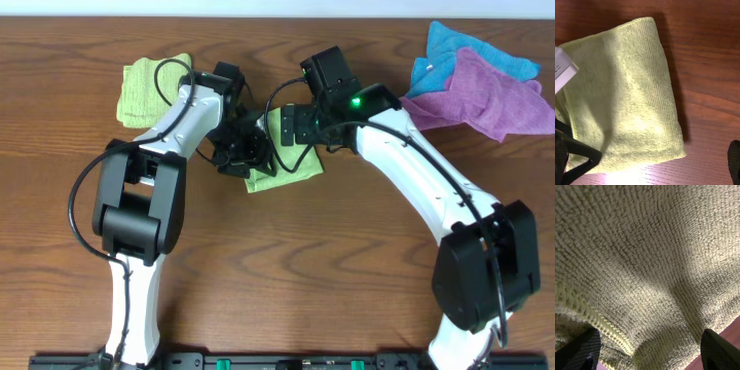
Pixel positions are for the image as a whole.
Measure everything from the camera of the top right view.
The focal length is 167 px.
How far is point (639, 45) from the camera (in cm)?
19.1
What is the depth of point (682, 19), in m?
0.200
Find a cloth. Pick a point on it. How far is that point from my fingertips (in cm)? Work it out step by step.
Where the fingertips would meet: at (644, 152), depth ≈ 9.5 cm
Cloth: at (621, 97), depth ≈ 20.6 cm
Ahead = object depth - fingertip depth = 20.6 - 9.5 = 11.1 cm
Right of the fingertips ≈ -2.9 cm
Down from the fingertips ≈ -2.7 cm
Straight-line distance = sqrt(ahead^2 + right^2 + down^2) = sqrt(11.1^2 + (-2.9)^2 + (-2.7)^2) = 11.8 cm
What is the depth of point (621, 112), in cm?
20.8
